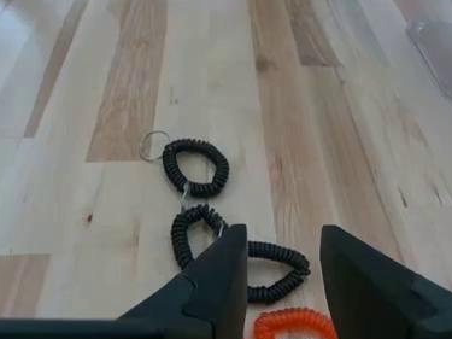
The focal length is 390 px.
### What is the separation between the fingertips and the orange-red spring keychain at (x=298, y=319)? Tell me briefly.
From the fingertips, the distance to the orange-red spring keychain at (x=298, y=319) comes to 0.123 meters.

